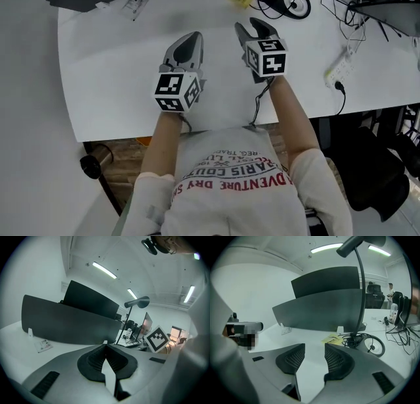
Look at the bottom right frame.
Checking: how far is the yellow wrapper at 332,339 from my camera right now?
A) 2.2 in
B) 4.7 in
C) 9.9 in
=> C
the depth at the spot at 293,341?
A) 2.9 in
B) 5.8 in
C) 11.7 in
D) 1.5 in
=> C
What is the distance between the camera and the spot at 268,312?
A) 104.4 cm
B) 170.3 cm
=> A
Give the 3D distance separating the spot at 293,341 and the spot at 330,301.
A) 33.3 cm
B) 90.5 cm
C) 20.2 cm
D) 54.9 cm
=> A
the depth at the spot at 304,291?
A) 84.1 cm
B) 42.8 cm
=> B
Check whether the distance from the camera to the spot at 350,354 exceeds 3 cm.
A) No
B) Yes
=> B
